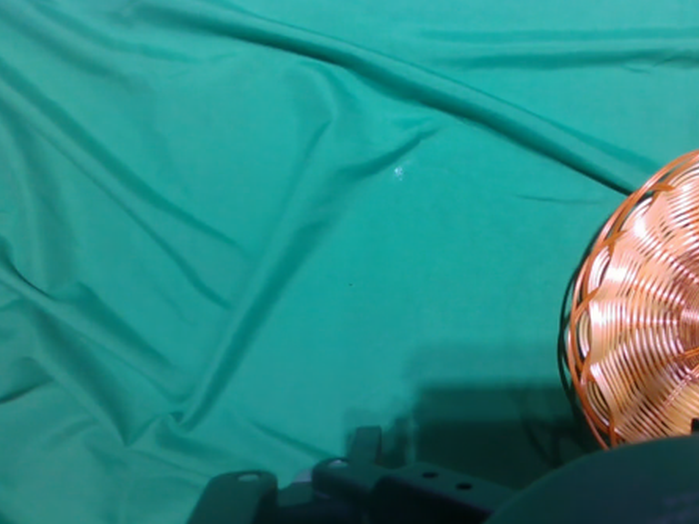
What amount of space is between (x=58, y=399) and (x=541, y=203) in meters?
0.310

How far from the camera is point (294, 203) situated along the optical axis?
1.398 ft

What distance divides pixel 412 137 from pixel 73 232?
0.209 meters

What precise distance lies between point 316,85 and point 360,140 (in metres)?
0.041

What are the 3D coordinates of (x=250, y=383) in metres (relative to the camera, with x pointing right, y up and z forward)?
(-0.059, -0.073, 0.431)

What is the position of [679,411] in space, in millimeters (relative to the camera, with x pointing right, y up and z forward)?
(190, -87, 397)

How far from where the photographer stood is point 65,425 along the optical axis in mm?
442

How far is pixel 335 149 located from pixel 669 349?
228 mm

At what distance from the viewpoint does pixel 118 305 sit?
0.437 meters

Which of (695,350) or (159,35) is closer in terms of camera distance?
(695,350)

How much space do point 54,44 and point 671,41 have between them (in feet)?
1.191

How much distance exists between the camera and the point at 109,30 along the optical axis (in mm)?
434

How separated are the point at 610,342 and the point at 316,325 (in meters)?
0.171

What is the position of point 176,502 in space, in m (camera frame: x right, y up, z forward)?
(-0.103, -0.144, 0.436)

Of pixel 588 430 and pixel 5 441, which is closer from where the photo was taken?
pixel 588 430

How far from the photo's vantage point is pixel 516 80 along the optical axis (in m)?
0.414

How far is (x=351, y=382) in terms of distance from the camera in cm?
42.6

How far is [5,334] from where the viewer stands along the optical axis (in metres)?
0.444

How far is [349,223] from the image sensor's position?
0.424 metres

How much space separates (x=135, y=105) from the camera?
0.433 m
